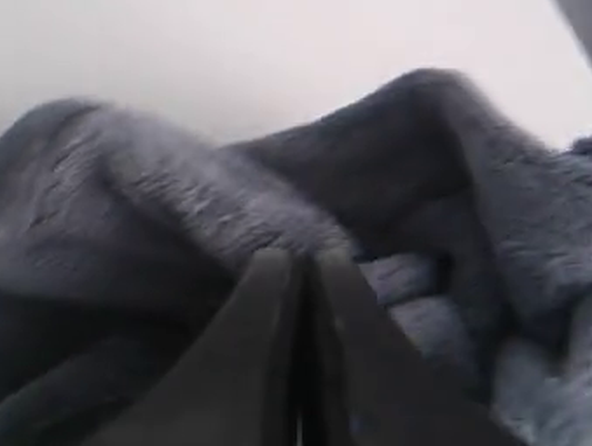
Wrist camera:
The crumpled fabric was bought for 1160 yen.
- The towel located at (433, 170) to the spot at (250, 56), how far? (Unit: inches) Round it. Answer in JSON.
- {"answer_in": 7}
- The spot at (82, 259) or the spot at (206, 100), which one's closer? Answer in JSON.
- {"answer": "spot at (82, 259)"}
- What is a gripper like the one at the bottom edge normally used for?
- It is normally used for grasping and picking up objects.
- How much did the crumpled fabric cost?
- 1160 yen
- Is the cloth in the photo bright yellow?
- No, the cloth is dark grey.
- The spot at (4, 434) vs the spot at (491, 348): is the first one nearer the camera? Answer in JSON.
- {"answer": false}
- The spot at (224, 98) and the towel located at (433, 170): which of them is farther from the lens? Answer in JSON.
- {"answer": "spot at (224, 98)"}
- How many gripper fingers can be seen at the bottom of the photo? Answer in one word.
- Two
